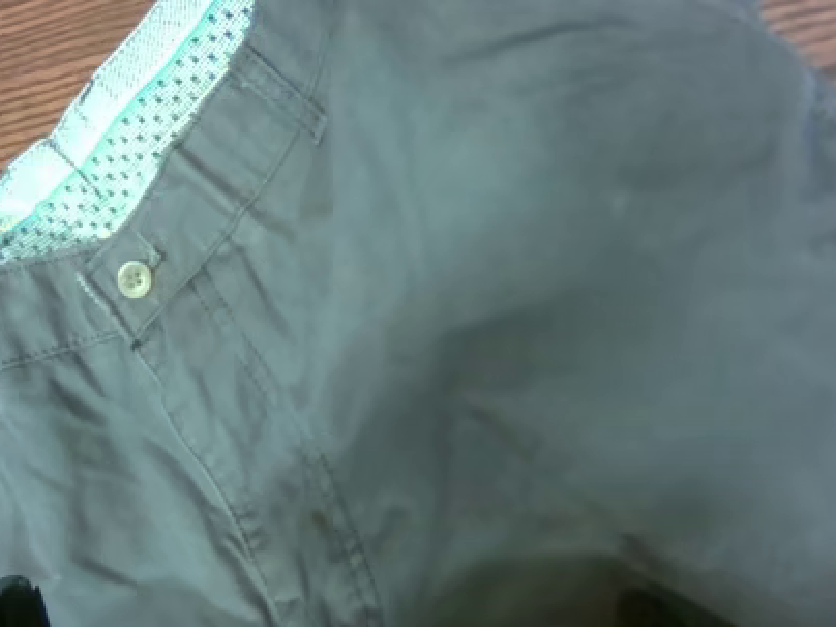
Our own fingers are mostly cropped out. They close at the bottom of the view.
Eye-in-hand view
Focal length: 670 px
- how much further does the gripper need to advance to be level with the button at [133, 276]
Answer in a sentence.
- Ignoring sideways offset, the button at [133, 276] is ahead of the fingertips along the gripper's pointing direction by 19.2 centimeters.
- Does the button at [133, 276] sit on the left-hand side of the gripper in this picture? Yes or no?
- yes
